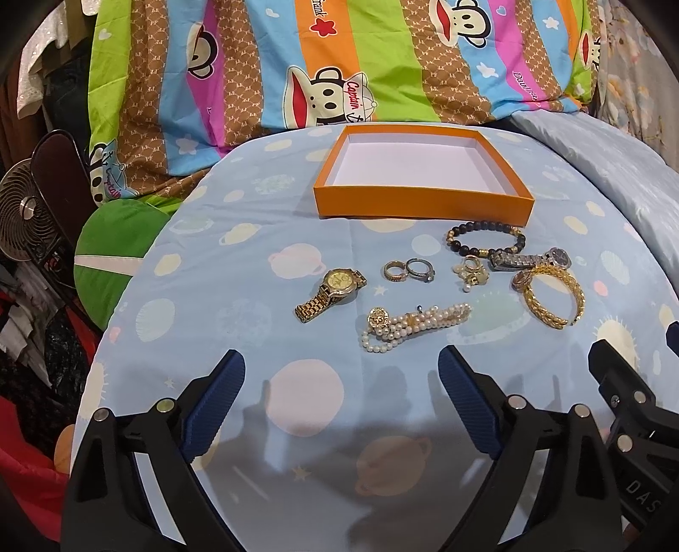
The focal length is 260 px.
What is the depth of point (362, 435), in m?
0.119
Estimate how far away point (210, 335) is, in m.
0.173
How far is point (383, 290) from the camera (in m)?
0.182
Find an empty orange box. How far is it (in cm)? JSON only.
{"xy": [420, 204], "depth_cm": 21.6}
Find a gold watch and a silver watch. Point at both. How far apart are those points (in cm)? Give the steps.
Gold watch: at (333, 293), depth ≈ 17.1 cm
Silver watch: at (531, 259), depth ≈ 17.4 cm
Difference in the image plane ≈ 16.4 cm
Depth difference = 17.4 - 17.1 = 0.3 cm
Distance = √(difference in the image plane² + depth difference²) = √(16.4² + 0.3²) = 16.4 cm
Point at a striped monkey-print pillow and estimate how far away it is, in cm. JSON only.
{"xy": [340, 64], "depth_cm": 46.2}
